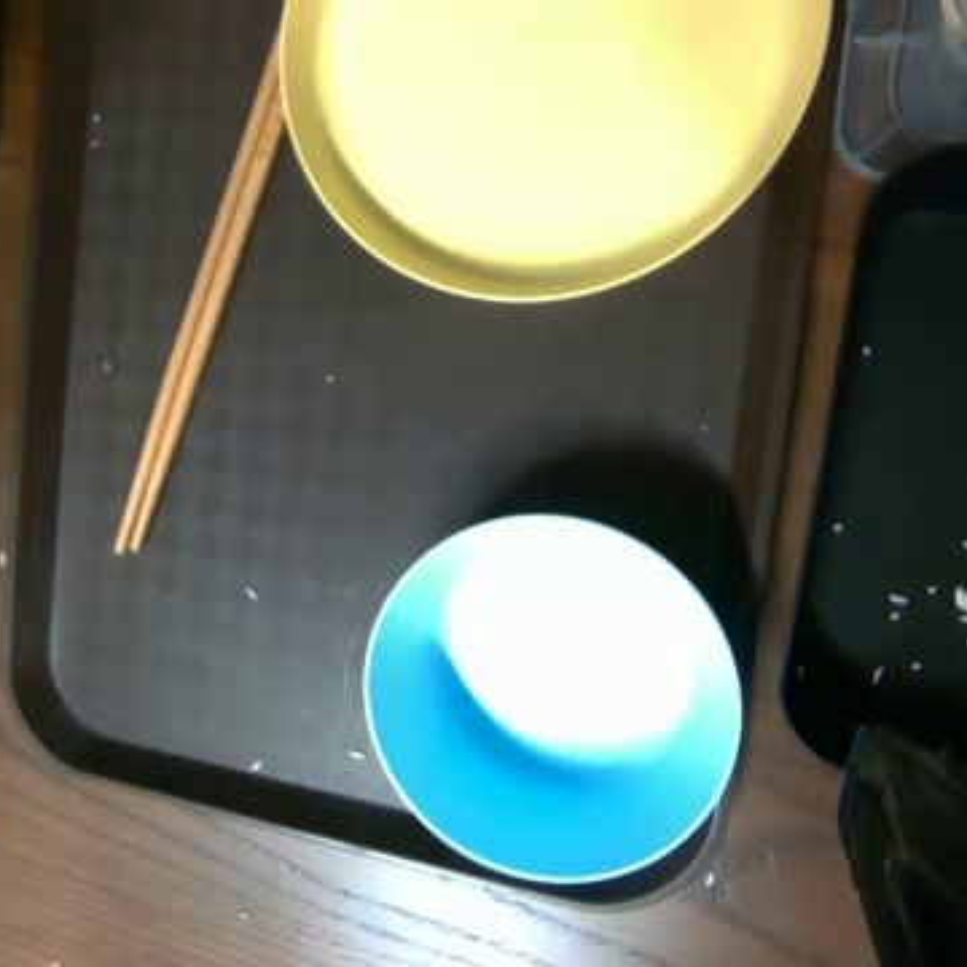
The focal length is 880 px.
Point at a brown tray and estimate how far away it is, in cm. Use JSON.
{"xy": [412, 412], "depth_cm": 33.4}
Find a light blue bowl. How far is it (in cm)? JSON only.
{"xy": [554, 820], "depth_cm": 30.3}
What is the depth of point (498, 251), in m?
0.319
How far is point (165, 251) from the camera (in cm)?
36.0
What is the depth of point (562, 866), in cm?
28.6
